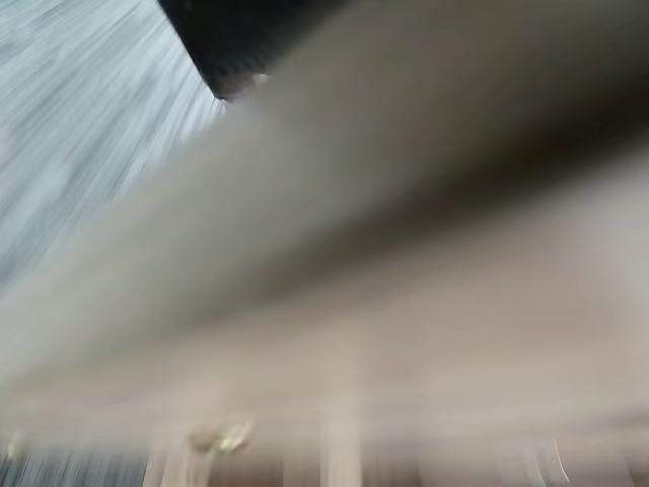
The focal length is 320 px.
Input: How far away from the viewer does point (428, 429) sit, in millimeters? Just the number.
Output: 199
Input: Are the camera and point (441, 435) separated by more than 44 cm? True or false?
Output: false
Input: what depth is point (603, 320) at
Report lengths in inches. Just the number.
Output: 3.1
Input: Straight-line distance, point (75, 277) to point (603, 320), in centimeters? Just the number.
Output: 15.5
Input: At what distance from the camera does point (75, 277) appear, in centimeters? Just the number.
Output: 10.6
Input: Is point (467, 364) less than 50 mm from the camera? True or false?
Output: false
